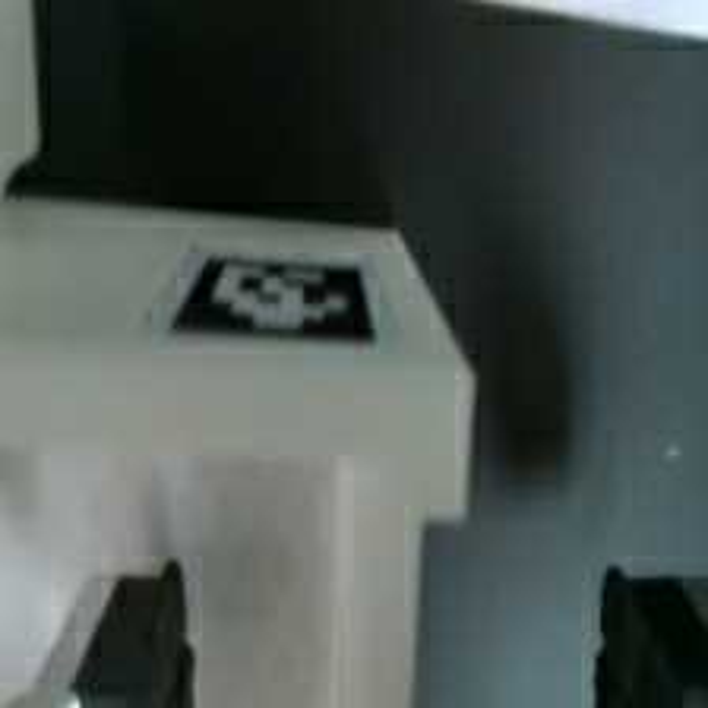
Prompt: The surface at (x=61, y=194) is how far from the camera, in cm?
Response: About 7.9 centimetres

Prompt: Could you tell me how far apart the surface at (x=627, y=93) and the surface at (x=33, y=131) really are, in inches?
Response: About 3.7 inches

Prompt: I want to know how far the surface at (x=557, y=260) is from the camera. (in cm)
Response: About 8.8 centimetres

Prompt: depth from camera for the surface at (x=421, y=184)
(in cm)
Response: About 8.3 centimetres

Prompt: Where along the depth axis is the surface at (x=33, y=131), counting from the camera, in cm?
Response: About 7.6 centimetres

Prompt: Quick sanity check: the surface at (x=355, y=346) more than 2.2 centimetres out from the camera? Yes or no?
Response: Yes

